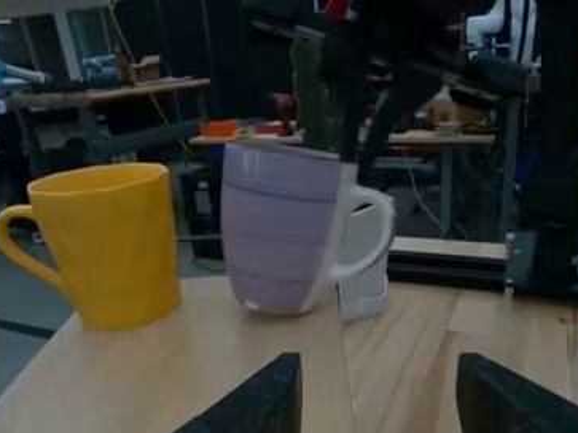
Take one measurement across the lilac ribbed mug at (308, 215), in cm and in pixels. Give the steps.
Physical size ≈ 10.7 cm
Opposite edges: (308, 148), (308, 309)
Apparent size = 309 − 148 = 161 px
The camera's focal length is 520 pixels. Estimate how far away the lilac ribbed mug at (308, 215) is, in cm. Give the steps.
Depth = focal length × physical size ÷ apparent size = 520 × 10.7 ÷ 161 = 34.6 cm
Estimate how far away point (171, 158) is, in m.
3.747
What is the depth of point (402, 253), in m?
0.796
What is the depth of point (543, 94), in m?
0.568
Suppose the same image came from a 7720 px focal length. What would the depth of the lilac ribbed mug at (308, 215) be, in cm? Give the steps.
Depth = focal length × physical size ÷ apparent size = 7720 × 10.7 ÷ 161 = 513.1 cm
